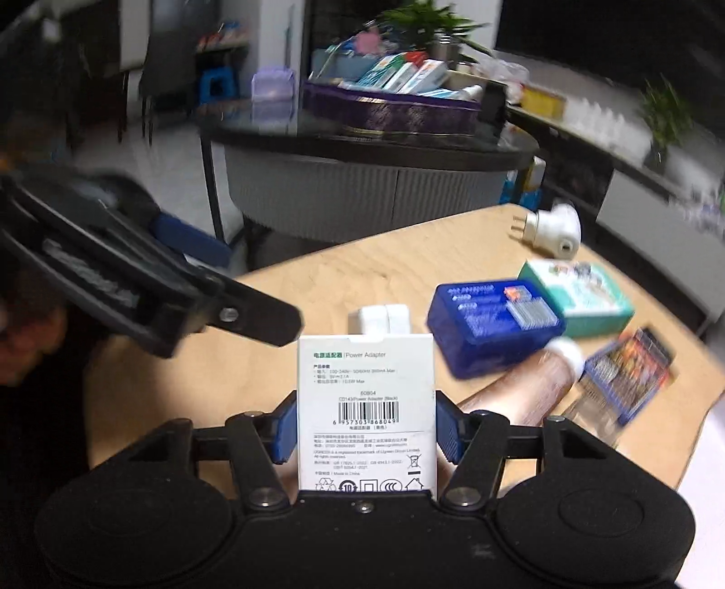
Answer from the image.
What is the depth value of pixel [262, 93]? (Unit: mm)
627 millimeters
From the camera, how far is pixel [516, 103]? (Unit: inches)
47.6 inches
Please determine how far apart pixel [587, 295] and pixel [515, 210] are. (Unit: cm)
22.3 centimeters
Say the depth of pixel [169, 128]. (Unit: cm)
253.1 centimeters
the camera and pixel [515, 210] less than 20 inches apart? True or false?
true
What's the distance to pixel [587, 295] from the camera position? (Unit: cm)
23.8 centimeters
